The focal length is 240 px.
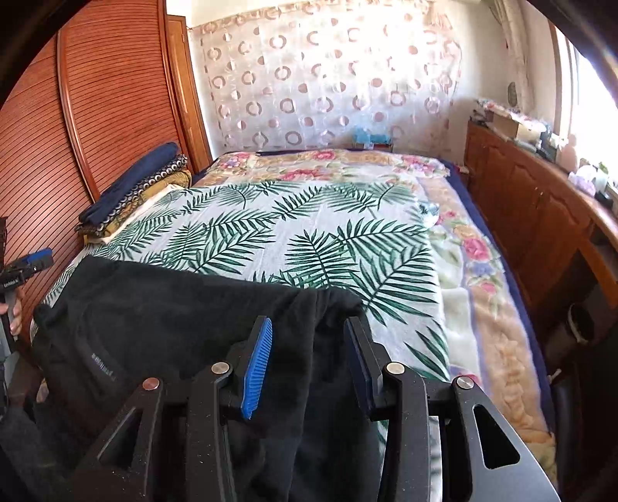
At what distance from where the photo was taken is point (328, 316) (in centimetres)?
18.0

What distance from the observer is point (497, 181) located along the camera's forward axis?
1097 mm

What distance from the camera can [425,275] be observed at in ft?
0.710

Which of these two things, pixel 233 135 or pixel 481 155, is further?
pixel 233 135

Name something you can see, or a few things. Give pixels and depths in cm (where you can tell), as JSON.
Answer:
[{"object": "wooden cabinet", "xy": [541, 216]}, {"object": "wooden wardrobe", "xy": [96, 115]}, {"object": "floral blanket", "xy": [482, 270], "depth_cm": 51.1}]

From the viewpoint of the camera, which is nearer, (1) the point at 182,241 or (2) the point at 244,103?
(1) the point at 182,241

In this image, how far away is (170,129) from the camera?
3.425ft

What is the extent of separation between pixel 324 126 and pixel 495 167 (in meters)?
1.396

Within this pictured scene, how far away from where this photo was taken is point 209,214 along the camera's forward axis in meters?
0.342

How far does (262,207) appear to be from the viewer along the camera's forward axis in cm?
33.7

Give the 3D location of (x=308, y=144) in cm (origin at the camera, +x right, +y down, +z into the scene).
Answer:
(1.8, -104.9, 193.2)

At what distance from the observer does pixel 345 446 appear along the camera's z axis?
105 millimetres

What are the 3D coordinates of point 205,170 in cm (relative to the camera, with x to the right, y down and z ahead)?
(-62.7, -57.2, 129.7)

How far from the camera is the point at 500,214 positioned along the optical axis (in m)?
1.092

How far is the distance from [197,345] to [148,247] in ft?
0.718

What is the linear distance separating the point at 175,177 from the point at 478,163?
1.900 metres

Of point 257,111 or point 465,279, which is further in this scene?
point 257,111

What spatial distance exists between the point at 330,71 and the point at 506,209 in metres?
1.630
